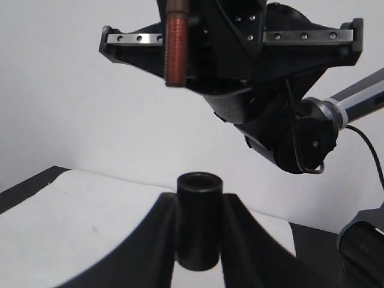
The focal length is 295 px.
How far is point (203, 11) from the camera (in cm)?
14.0
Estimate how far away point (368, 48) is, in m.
0.580
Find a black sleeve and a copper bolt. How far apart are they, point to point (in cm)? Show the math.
Black sleeve: at (199, 240), depth ~ 10.4 cm
Copper bolt: at (177, 45), depth ~ 12.2 cm
Offset in the image plane ~ 7.4 cm
Depth offset = 12.2 - 10.4 = 1.8 cm
Straight-line distance = sqrt(offset in the image plane**2 + depth offset**2) = sqrt(7.4**2 + 1.8**2) = 7.6 cm
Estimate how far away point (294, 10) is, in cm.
18.4
